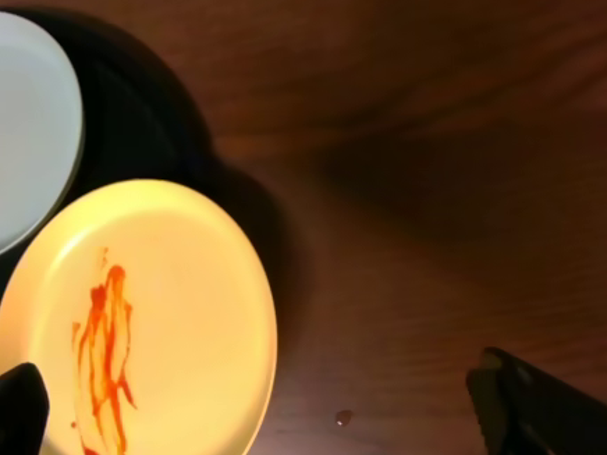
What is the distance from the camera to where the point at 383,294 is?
272 millimetres

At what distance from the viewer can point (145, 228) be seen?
0.264m

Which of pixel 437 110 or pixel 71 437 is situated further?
pixel 437 110

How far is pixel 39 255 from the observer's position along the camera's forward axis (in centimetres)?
26.2

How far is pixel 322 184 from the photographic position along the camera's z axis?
0.286 metres

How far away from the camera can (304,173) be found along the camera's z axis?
0.943 feet

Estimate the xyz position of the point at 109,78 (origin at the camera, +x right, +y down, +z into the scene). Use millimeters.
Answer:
(-135, -104, 298)

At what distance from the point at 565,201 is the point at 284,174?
163 millimetres

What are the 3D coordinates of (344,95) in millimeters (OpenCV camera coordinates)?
(25, -85, 296)

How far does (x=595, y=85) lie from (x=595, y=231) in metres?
0.089

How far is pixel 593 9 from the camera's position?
300mm

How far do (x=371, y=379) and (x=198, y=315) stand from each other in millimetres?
105

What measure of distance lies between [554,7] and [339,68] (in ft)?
0.450

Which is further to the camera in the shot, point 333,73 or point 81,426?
point 333,73

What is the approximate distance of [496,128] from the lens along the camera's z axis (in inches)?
11.34

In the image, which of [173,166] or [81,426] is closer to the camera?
[81,426]

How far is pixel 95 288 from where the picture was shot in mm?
264

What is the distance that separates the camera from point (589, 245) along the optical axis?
0.897 ft

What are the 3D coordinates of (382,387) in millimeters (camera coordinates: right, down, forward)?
(44, 91, 263)

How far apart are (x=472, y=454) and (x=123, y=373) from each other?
7.75 inches

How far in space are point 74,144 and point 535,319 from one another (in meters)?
0.296
